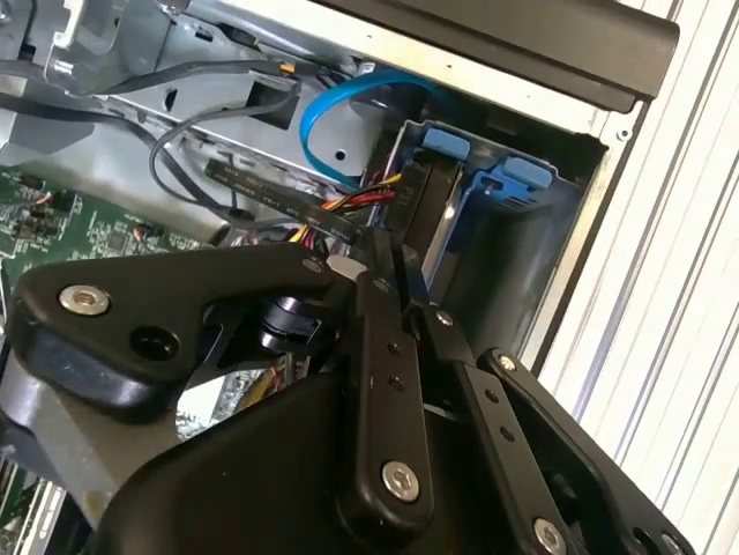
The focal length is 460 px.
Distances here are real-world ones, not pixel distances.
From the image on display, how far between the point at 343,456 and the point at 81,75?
0.610 ft

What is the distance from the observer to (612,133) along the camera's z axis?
15.1 centimetres

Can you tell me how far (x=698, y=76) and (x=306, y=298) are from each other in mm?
360

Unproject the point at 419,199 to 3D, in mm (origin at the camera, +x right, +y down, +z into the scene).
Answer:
(19, -29, 170)

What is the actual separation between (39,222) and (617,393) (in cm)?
43.0

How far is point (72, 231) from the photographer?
1.034 ft

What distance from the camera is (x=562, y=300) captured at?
15.6cm

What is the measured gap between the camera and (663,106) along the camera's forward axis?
12.74 inches

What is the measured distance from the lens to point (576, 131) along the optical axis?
15.1cm

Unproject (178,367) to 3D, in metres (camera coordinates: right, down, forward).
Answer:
(-0.029, 0.014, 0.069)

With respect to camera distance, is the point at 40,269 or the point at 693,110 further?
the point at 693,110

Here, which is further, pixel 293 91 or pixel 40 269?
pixel 293 91

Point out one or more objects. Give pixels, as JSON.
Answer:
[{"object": "blue cable", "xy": [310, 117]}]

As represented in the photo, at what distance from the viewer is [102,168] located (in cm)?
32.3

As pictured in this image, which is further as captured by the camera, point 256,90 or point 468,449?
point 256,90

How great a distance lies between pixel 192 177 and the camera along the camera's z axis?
318 mm

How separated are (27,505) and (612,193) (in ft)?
1.32

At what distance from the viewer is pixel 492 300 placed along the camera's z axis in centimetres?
24.0
